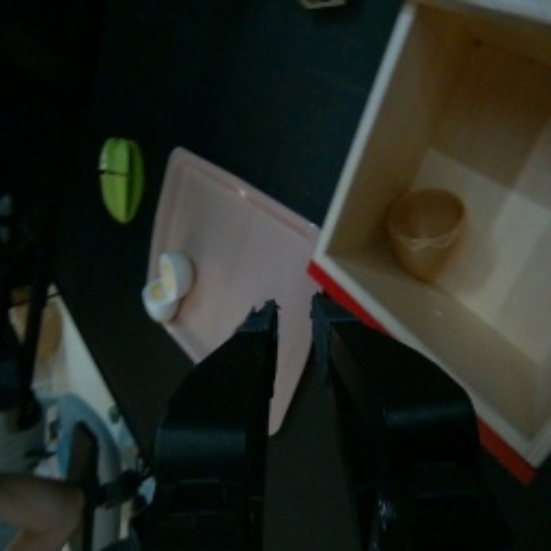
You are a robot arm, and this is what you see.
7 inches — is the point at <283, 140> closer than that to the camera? No
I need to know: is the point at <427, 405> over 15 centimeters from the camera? No
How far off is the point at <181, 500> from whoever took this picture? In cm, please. 7
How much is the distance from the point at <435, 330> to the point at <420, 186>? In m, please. 0.08
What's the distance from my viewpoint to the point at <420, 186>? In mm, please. 217
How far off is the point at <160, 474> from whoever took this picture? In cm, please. 7
